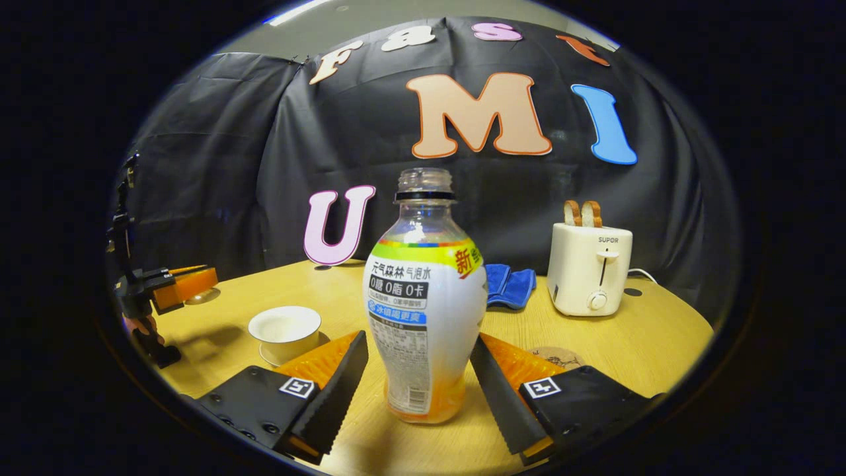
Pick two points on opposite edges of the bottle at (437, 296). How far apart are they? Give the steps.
Physical span ≈ 5.8 cm
Opposite edges: (363, 296), (486, 296)
Span in the image = 486 - 363 = 123 px
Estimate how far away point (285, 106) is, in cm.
59.2
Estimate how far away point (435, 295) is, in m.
0.083
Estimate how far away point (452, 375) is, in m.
0.103
